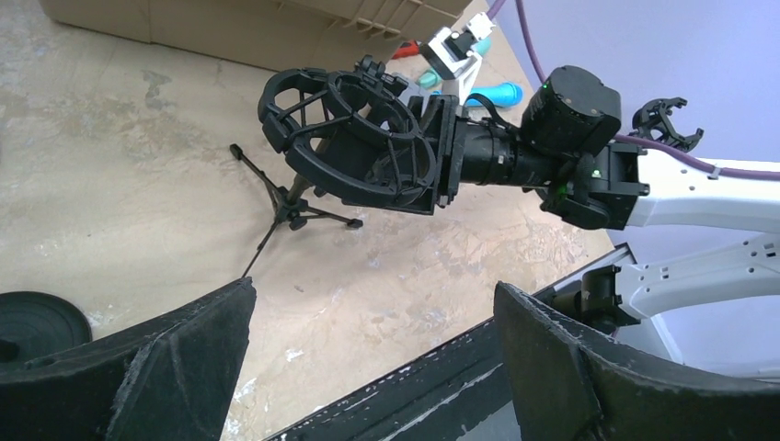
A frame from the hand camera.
How far forward, along the gripper's axis, is the black round-based stand at 44,325 from the tips of the jaws? Answer in a sentence. In the gripper's forward direction, the gap from the tips to the black round-based stand at 44,325 measures 87 millimetres.
how far left-right is the black round-based stand at 44,325 relative to the hand
Answer in a sentence. Centering the tool tip on the black round-based stand at 44,325 calls for a sideways translation of 309 millimetres to the left.
